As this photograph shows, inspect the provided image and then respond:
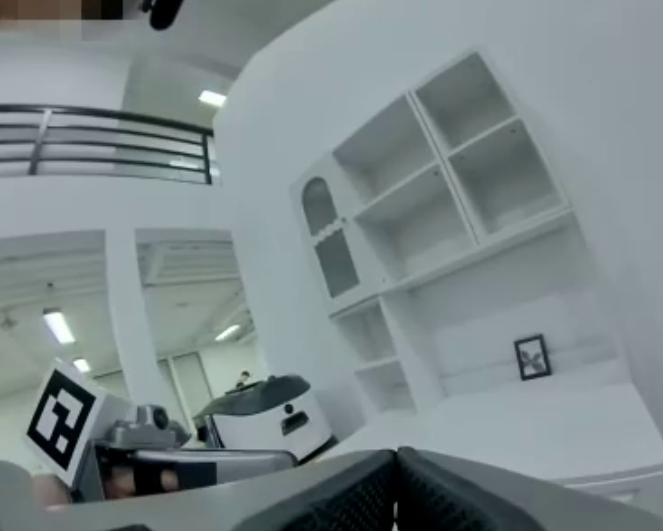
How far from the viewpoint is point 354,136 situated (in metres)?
1.154

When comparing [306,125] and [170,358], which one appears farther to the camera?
[170,358]

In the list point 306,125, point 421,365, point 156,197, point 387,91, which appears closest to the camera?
point 421,365

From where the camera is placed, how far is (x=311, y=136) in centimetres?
170.5

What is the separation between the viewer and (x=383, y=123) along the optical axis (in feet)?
3.627

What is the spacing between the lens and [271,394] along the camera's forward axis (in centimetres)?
130.6

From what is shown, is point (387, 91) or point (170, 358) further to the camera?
point (170, 358)

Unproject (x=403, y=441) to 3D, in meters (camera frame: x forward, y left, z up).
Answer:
(0.767, -0.221, -0.583)

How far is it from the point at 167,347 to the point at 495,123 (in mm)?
6181

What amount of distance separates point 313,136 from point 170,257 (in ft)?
6.717

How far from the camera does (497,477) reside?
0.064 m

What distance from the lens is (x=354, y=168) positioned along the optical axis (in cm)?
131.4

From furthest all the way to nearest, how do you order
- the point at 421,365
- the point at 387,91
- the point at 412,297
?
the point at 387,91 → the point at 412,297 → the point at 421,365

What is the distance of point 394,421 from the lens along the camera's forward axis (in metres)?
0.987

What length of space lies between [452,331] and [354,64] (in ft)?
5.152

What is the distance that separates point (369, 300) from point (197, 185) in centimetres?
211.7

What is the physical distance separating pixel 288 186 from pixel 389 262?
1014 mm

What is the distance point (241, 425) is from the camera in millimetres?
1186

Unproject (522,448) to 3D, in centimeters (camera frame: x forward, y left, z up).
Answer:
(44.1, -43.1, -42.1)

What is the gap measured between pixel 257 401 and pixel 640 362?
1647 mm

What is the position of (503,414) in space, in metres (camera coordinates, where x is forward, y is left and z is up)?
(0.650, -0.517, -0.454)

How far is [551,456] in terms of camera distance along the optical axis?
36.5 cm

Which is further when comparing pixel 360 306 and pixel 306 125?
pixel 306 125
